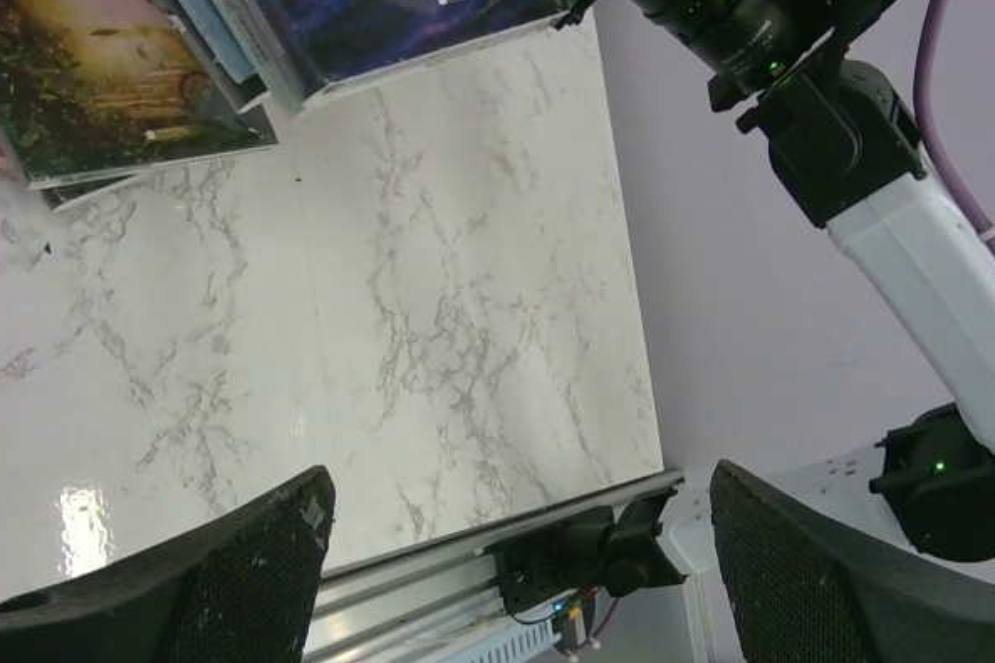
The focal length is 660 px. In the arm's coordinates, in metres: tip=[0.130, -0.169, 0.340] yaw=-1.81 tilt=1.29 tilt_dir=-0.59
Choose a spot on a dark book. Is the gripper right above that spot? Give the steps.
Dark book: at (98, 89)
Going straight down, the gripper lands at: (54, 529)
Offset right in the picture ≈ -0.034 m (measured in the arm's xy plane; from this camera angle, the point appears right of the landing spot)
Offset up in the picture ≈ 0.226 m
Picture right, in the arm's axes = (cos(yaw), sin(yaw)) = (cos(-1.81), sin(-1.81)) = (-0.237, -0.972)
Picture up, in the arm's axes = (-sin(yaw), cos(yaw)) = (0.972, -0.237)
Move = offset right · picture right + offset up · picture up = -0.034 · (-0.237, -0.972) + 0.226 · (0.972, -0.237) = (0.228, -0.021) m
Goal = tip + move = (0.130, -0.169) + (0.228, -0.021) = (0.358, -0.190) m
Length of the move = √(0.228² + (-0.021)²) = 0.229 m
Lined up (within 0.02 m)? 0.229 ≥ 0.02, so no
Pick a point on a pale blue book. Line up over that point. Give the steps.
Pale blue book: at (235, 56)
Going straight down, the gripper lands at: (54, 529)
Offset right in the picture ≈ -0.032 m (measured in the arm's xy plane; from this camera angle, the point appears right of the landing spot)
Offset up in the picture ≈ 0.155 m
Picture right, in the arm's axes = (cos(yaw), sin(yaw)) = (cos(-1.81), sin(-1.81)) = (-0.237, -0.972)
Picture up, in the arm's axes = (-sin(yaw), cos(yaw)) = (0.972, -0.237)
Move = offset right · picture right + offset up · picture up = -0.032 · (-0.237, -0.972) + 0.155 · (0.972, -0.237) = (0.158, -0.006) m
Goal = tip + move = (0.130, -0.169) + (0.158, -0.006) = (0.288, -0.175) m
Length of the move = √(0.158² + (-0.006)²) = 0.158 m
Lined up before moving (within 0.02 m)? 0.158 ≥ 0.02, so no
